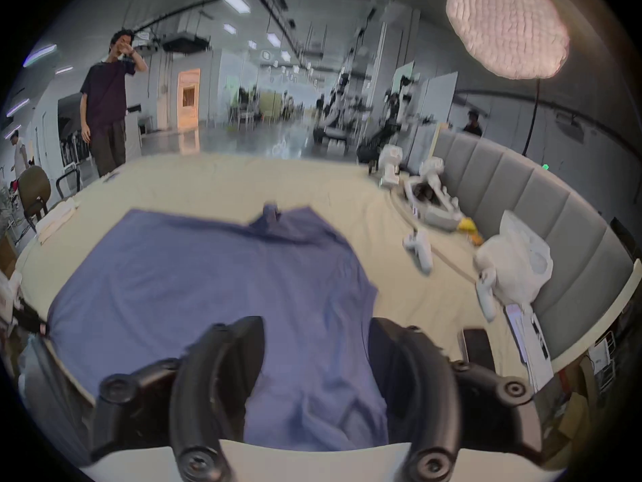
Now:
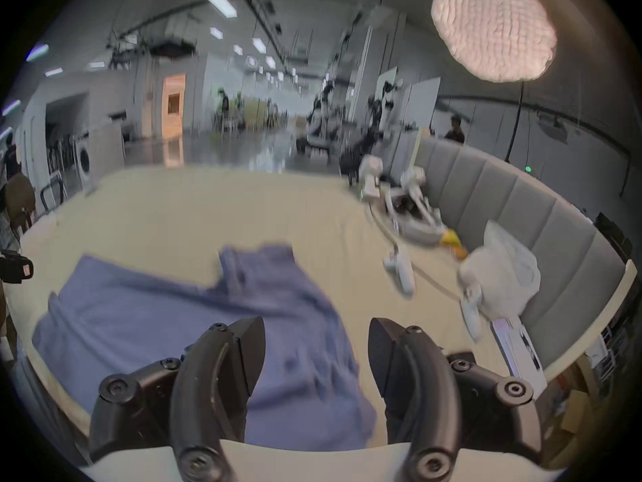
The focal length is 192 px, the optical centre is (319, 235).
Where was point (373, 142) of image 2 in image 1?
[391, 134]
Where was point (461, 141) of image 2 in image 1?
[479, 134]
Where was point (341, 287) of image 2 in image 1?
[364, 263]
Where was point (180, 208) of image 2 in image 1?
[204, 188]
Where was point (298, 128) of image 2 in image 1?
[314, 120]
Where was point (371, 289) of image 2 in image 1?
[392, 266]
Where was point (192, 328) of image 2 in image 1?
[217, 296]
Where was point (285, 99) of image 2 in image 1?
[301, 91]
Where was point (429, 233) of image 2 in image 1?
[447, 219]
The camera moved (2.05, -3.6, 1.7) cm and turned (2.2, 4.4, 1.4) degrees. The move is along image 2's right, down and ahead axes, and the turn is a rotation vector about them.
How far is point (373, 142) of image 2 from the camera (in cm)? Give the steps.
Same point in image 1: (391, 134)
Lens distortion: too large to triangulate
Depth ≈ 238.2 cm
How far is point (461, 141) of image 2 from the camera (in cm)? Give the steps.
Same point in image 1: (479, 134)
Lens distortion: too large to triangulate
Depth ≈ 274.2 cm
